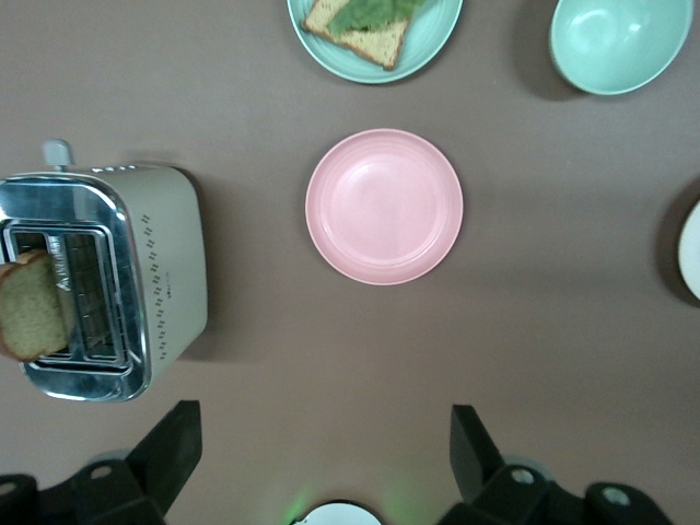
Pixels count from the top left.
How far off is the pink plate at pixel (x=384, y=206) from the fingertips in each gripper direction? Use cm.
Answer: right 5.0 cm, up 10.7 cm, forward 40.1 cm
